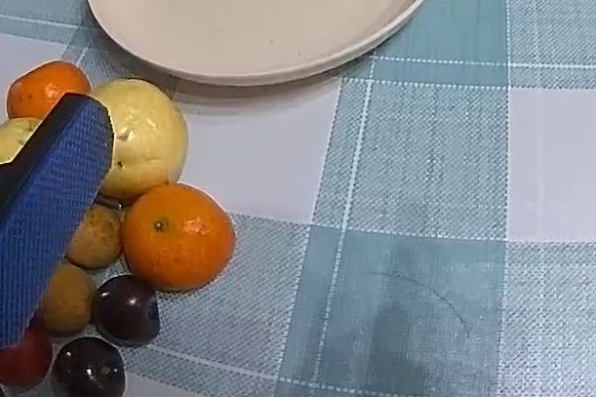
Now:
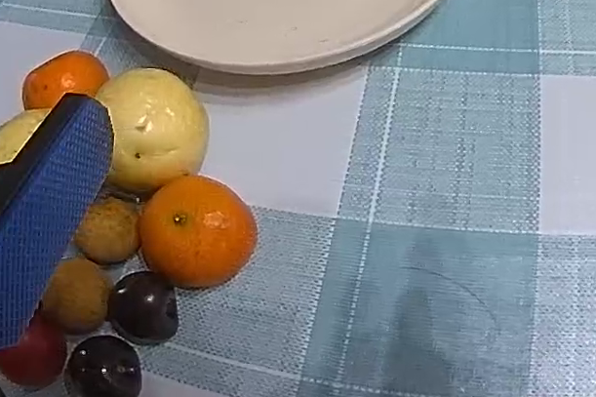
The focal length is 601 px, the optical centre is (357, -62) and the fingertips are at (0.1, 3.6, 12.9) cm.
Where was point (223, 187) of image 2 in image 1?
[203, 195]
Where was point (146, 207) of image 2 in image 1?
[129, 213]
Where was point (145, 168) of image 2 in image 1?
[128, 176]
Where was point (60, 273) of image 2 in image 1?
[55, 275]
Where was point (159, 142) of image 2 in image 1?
[141, 151]
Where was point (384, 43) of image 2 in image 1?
[357, 56]
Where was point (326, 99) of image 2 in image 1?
[300, 110]
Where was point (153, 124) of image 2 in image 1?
[135, 134]
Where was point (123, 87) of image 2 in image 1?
[105, 97]
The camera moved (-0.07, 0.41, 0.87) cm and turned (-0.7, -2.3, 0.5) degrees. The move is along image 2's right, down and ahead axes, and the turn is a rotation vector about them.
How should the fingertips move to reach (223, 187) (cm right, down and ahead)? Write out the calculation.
In image 1: (203, 195)
Lens distortion: too large to triangulate
Depth by eye ≈ 20.2 cm
Right of the camera ≈ -4.9 cm
Down from the camera ≈ 9.1 cm
Offset = (right, down, depth) - fingertips = (-4.9, 9.1, 20.2) - (0.1, 3.6, 12.9) = (-5.0, 5.5, 7.3) cm
If I closed now, would that point be between the fingertips? no
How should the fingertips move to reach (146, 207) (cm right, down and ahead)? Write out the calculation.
In image 1: (129, 213)
Lens distortion: too large to triangulate
Depth by eye ≈ 18.9 cm
Right of the camera ≈ -7.5 cm
Down from the camera ≈ 9.6 cm
Offset = (right, down, depth) - fingertips = (-7.5, 9.6, 18.9) - (0.1, 3.6, 12.9) = (-7.6, 6.0, 6.0) cm
If I closed now, would that point be between the fingertips? no
